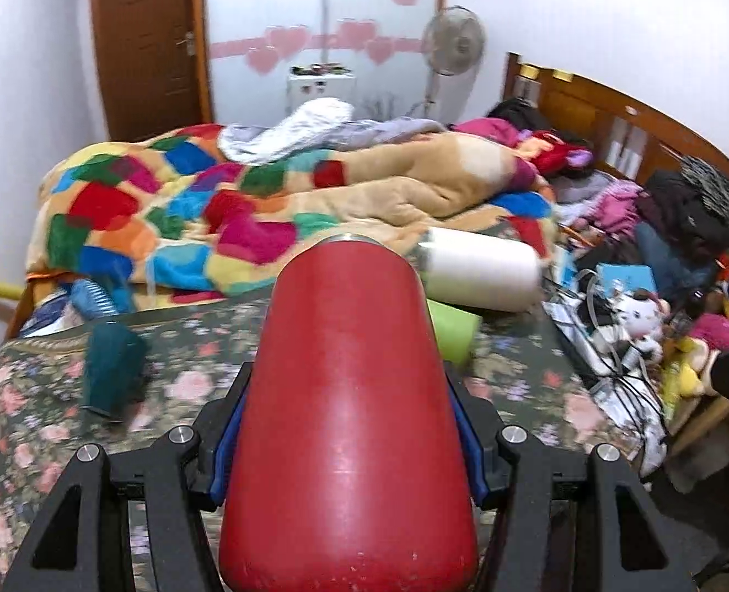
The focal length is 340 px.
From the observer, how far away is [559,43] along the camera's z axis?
1007 mm

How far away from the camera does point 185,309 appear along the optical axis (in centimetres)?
50.0

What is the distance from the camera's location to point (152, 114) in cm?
198.1

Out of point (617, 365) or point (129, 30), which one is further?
point (129, 30)

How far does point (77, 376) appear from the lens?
0.390 meters

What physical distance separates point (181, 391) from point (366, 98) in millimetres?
2174

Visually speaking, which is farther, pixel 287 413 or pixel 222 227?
pixel 222 227

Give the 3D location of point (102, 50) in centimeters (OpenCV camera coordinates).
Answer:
(-194.5, -182.0, 142.7)

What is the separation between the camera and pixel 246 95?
5.618 ft

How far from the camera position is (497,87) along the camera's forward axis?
5.021ft

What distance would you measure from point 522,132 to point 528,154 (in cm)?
27.3

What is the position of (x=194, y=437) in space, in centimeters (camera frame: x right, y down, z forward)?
(-4.1, 3.5, 7.0)

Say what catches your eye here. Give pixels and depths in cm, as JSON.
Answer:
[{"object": "red cup", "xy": [348, 424], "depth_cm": 6.6}, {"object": "dark teal cup", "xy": [114, 369], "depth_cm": 24.9}]

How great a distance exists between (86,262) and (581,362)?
0.961 m

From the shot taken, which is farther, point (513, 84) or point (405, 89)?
point (405, 89)

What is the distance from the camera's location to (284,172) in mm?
757

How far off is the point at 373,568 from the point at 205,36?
7.209 feet

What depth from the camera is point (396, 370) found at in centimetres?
7.8
